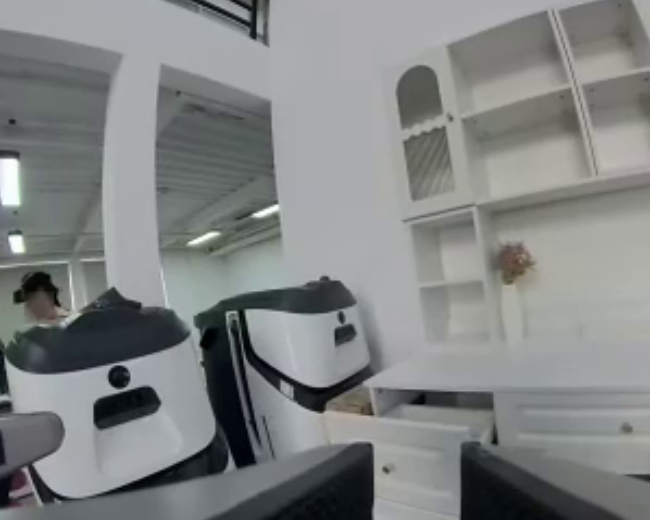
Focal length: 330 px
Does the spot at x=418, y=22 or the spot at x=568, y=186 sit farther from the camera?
I'd go with the spot at x=418, y=22.
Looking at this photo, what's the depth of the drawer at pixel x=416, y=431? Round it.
It's roughly 0.6 metres from the lens.
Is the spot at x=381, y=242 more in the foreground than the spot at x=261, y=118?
yes
